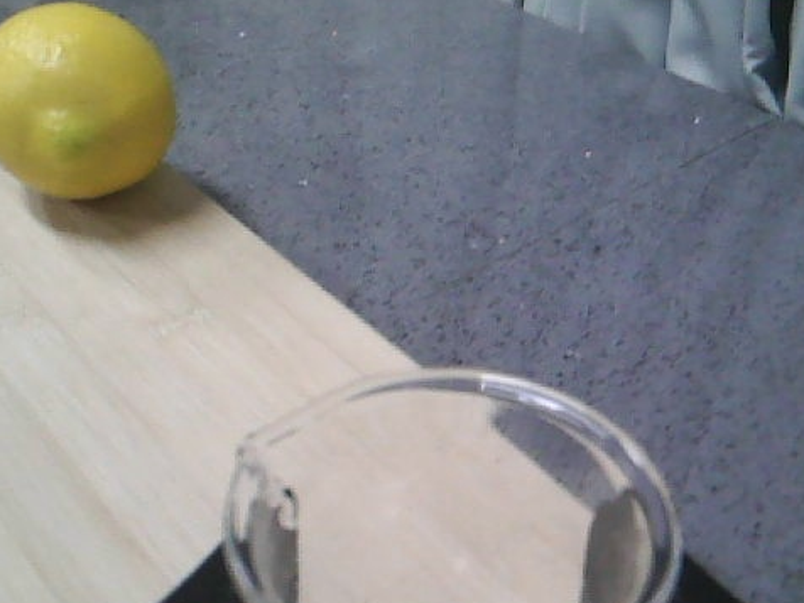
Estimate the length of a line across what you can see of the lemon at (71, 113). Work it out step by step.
Physical span ~ 6.2 cm
Edge pixels: (71, 4), (71, 198)
Span in pixels = 198 - 4 = 194 px
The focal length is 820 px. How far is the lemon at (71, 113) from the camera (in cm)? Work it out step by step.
Distance from the camera = focal length * physical span / span in pixels = 820 * 6.2 / 194 = 26.2 cm
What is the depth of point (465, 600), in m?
0.123
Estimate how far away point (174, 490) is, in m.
0.213
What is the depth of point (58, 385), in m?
0.234
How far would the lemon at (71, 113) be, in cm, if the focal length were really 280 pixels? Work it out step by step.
Distance from the camera = focal length * physical span / span in pixels = 280 * 6.2 / 194 = 8.9 cm
